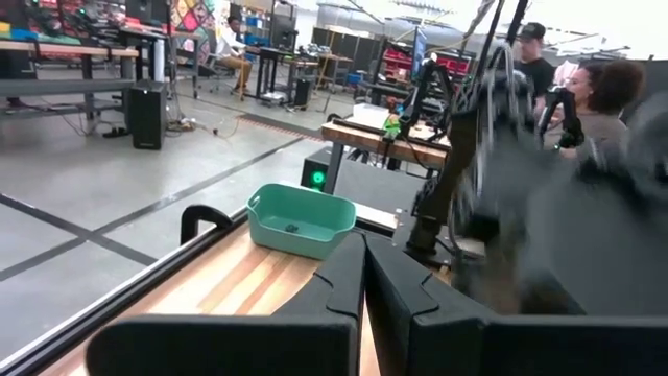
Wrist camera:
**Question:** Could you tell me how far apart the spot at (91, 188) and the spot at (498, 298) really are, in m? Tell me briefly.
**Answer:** Just about 2.91 m.

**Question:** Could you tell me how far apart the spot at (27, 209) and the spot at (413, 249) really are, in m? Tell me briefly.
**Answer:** Just about 2.43 m.

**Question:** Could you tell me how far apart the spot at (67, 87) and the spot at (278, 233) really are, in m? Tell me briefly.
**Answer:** Just about 3.44 m.

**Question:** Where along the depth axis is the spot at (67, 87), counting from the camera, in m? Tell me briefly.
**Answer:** That's 2.98 m.

